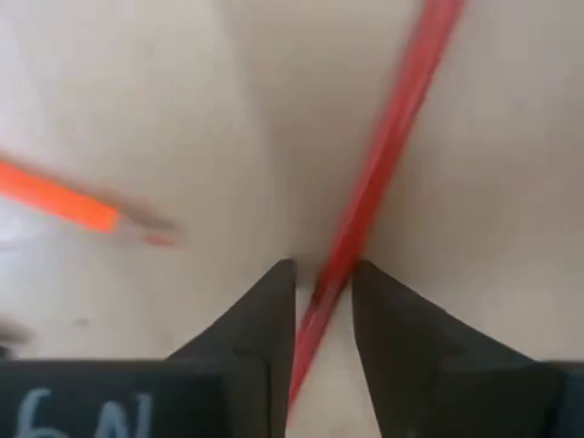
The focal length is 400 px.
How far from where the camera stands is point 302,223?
101mm

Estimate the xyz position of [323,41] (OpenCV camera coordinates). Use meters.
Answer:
(0.007, -0.038, 0.085)

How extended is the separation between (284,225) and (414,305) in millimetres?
39

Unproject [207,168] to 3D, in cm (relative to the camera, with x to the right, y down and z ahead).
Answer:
(-2.1, -1.2, 9.7)

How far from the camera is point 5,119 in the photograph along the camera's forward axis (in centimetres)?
9.5

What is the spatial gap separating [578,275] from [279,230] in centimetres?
7.8

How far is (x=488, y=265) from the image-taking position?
0.102m

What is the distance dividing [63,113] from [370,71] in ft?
0.239

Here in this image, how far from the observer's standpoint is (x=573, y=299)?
10.4 centimetres

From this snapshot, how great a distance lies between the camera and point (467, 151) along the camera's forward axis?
9.2cm

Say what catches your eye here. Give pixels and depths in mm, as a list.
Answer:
- pencil (381,134): 92 mm

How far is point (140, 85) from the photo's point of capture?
0.091 metres

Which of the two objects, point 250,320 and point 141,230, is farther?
point 141,230

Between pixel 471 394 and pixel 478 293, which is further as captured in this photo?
pixel 478 293

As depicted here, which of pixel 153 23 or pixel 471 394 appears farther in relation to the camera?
pixel 153 23

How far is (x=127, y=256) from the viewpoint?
10.7cm

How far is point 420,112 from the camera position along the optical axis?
0.089 meters

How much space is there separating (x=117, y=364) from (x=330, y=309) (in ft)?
0.263
